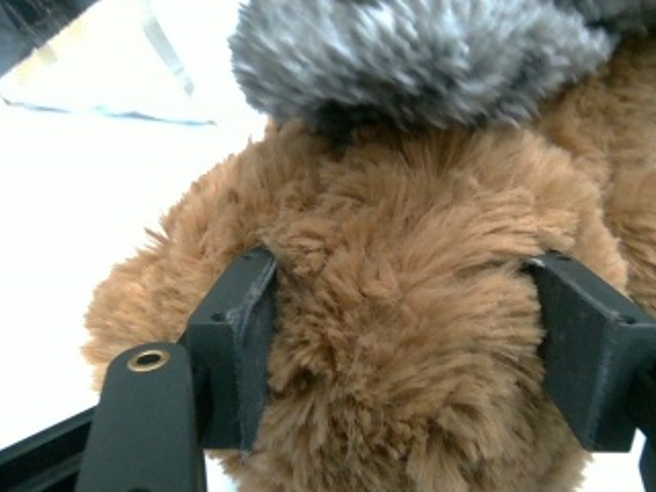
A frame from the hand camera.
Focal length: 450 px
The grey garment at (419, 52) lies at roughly 0.08 meters from the camera.
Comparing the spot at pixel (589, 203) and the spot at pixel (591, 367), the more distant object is the spot at pixel (589, 203).
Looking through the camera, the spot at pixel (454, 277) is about 0.08 meters away.
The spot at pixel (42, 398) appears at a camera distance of 0.22 meters.
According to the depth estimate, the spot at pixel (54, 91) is 0.37 meters from the camera.
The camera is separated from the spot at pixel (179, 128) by 0.32 meters.
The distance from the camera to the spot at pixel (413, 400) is 0.08 meters.
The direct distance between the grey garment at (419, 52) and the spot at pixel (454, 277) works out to 0.04 meters.
